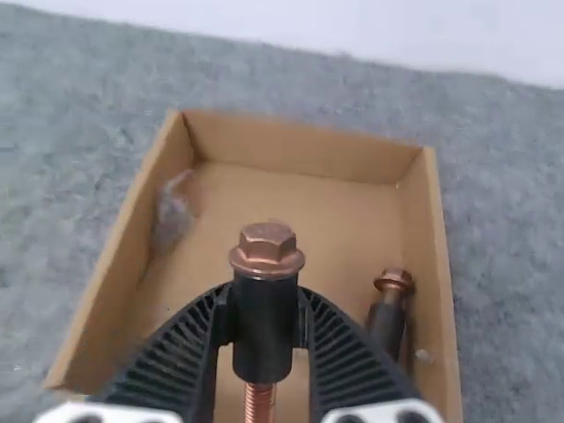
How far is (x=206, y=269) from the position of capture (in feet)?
0.82

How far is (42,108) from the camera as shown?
1.088 ft

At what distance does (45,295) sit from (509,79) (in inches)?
17.34

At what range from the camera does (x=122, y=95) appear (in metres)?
0.34

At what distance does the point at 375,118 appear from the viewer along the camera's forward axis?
1.128ft

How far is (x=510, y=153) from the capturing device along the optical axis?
1.094ft

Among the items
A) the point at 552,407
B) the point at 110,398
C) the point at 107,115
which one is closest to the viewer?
the point at 110,398

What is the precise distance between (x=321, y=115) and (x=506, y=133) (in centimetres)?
16.1

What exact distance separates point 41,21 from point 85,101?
0.431 feet

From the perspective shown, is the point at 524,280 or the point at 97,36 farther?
the point at 97,36

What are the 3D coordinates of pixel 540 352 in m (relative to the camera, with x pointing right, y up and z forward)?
(0.152, -0.084, 0.231)

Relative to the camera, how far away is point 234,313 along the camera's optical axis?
0.12 metres

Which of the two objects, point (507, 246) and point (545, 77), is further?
point (545, 77)

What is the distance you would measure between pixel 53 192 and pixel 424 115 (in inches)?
12.04

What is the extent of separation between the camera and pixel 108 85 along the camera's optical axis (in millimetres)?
348

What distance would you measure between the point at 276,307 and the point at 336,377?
31mm

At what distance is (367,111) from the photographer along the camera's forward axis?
0.35 metres

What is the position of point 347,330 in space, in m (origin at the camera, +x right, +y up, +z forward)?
(0.017, -0.031, 0.100)

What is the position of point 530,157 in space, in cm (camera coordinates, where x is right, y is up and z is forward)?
(20.9, 4.2, 33.2)

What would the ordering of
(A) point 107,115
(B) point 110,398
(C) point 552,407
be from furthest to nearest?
(A) point 107,115, (C) point 552,407, (B) point 110,398

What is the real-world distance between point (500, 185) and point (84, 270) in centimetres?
30.9

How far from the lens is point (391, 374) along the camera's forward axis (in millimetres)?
85

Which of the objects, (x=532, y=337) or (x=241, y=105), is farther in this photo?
(x=241, y=105)
